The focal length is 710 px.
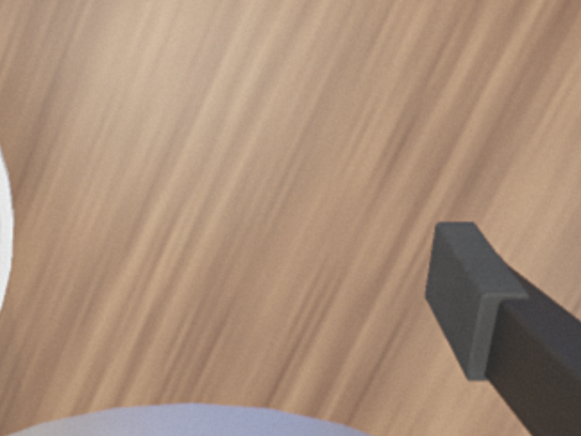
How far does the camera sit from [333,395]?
23.5 centimetres

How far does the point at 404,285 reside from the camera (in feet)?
0.74

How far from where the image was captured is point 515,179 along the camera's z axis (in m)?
0.22

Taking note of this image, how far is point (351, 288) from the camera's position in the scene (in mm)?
226

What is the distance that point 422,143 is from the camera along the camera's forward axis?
21.5cm

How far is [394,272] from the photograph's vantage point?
225 mm
